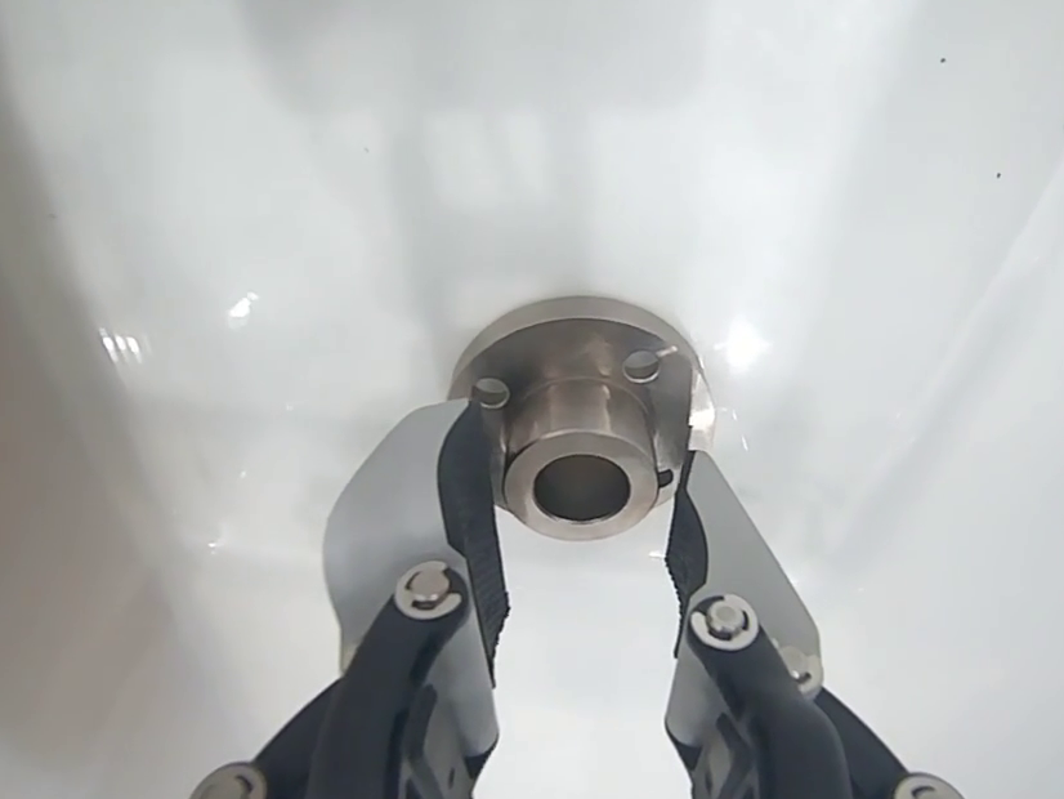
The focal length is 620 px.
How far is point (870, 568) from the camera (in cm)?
17.3
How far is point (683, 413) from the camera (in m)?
0.13
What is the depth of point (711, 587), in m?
0.10
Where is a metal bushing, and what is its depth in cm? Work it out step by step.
Location: (594, 404)
Edge pixels: (543, 303), (636, 522)
Apparent span = √((636 - 543)² + (522 - 303)²) = 238 px
Real span ≈ 4.9 cm
Depth = focal length × real span / apparent span = 620 × 4.9 / 238 = 12.8 cm
